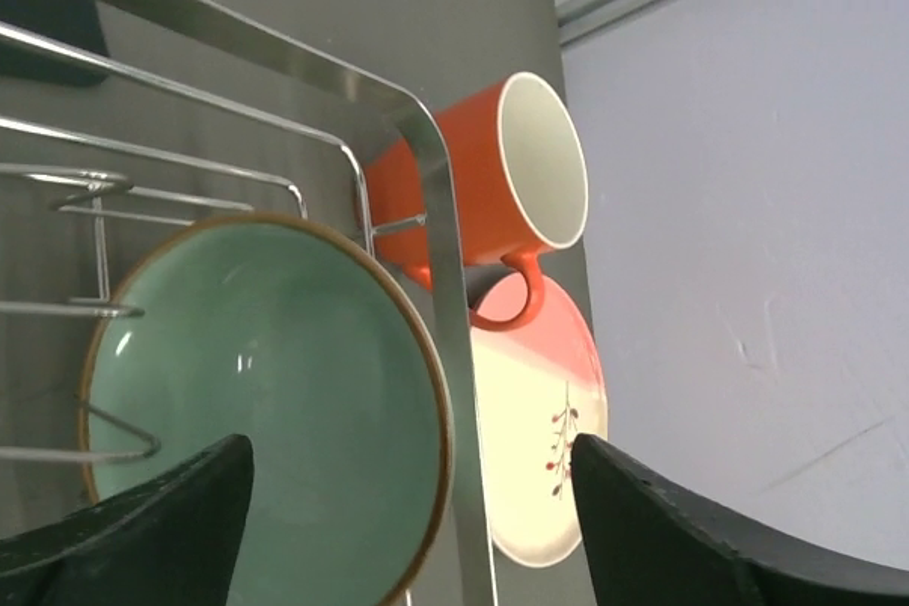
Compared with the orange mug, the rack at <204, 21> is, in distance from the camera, closer.
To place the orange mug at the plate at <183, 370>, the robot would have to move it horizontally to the left in the image.
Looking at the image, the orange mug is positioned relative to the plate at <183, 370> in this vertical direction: up.
